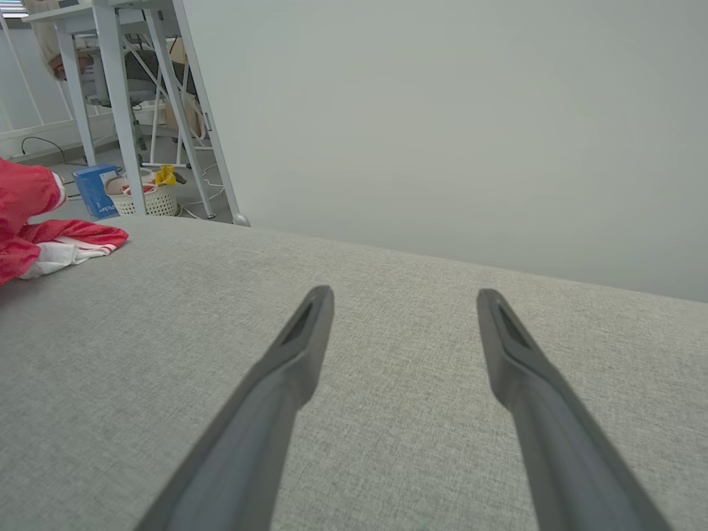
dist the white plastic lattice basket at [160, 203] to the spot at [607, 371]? It's about 156.1 cm.
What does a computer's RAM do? RAM temporarily holds the data and programs a computer is currently using.
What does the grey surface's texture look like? It has a fine, speckled, woven-looking texture.
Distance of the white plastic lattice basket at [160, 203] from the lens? The depth is 145.1 cm.
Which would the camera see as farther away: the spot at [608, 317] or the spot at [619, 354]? Looks like the spot at [608, 317].
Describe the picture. A gripper's two grey fingers reach over a grey fabric-like surface beside a plain pale panel, with red and white cloth at the left and white table legs, a basket and a blue box in the background.
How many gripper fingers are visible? There are two gripper fingers visible.
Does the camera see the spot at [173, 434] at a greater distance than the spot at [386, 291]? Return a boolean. False
